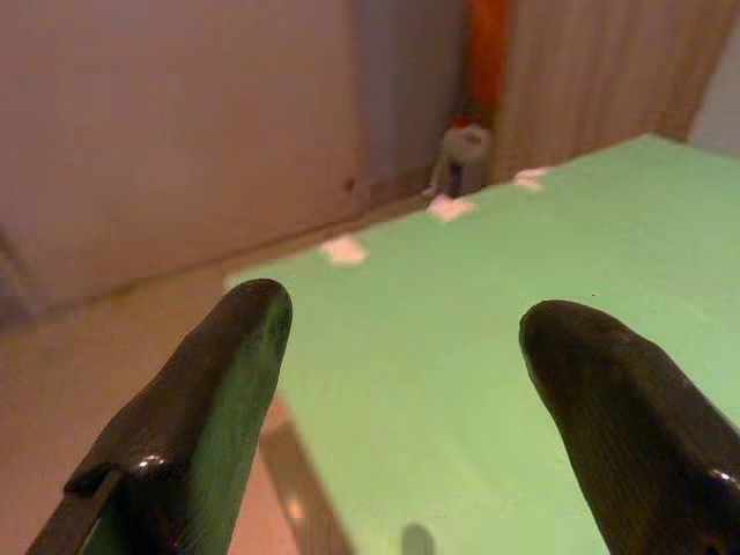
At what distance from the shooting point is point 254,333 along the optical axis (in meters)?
0.08

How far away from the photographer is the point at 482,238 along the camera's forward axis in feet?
1.50

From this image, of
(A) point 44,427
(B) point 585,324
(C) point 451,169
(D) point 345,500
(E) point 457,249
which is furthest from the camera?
(C) point 451,169

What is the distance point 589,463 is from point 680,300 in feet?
1.19

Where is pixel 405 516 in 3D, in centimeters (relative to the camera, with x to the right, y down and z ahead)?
(1.8, 12.6, 24.7)

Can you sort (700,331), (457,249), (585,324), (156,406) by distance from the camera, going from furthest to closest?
(457,249) → (700,331) → (585,324) → (156,406)

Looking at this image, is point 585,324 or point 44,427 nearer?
point 585,324

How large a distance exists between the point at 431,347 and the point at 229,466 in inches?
11.05

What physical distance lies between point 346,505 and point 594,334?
0.21 metres

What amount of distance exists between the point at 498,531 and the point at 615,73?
2.748 ft

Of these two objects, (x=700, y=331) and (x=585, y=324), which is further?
(x=700, y=331)

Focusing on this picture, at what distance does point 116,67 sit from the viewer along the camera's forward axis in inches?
34.55

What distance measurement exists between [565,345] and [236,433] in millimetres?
59

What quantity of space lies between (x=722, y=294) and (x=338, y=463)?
0.34 m

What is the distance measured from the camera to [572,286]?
39.2 cm

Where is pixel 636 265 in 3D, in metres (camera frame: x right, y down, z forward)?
(0.238, -0.013, 0.413)

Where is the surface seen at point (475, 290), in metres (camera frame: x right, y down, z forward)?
(0.088, 0.009, 0.393)

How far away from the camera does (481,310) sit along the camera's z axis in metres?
0.37

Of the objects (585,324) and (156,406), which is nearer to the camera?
(156,406)

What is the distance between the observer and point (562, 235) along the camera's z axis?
45.6 cm

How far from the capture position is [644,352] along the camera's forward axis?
0.07 m

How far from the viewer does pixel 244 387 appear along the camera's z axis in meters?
0.07

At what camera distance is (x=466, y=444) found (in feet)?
0.91
